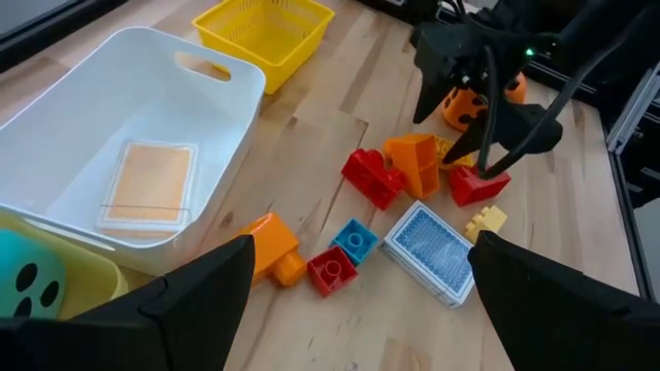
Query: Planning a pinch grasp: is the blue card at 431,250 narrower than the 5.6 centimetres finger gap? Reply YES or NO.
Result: NO
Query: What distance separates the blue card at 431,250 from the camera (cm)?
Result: 32.1 centimetres
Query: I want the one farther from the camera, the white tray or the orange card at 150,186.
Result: the white tray
